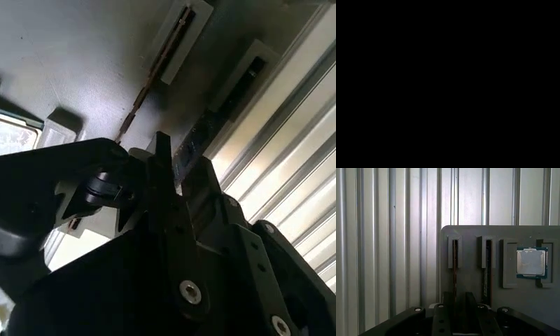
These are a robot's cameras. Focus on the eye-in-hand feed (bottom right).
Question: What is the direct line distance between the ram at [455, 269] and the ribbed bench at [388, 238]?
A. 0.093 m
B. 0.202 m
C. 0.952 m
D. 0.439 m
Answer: A

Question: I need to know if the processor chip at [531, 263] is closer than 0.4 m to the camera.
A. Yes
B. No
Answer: A

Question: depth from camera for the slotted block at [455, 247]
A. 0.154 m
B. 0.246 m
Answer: A

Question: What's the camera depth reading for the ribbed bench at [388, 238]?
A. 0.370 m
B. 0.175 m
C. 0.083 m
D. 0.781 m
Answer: B

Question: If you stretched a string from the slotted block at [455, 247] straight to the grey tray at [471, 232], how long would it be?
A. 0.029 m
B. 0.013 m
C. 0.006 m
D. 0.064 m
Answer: A

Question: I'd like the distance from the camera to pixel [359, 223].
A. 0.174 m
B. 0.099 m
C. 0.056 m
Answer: A

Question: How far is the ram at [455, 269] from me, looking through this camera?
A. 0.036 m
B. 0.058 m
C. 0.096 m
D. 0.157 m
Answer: D

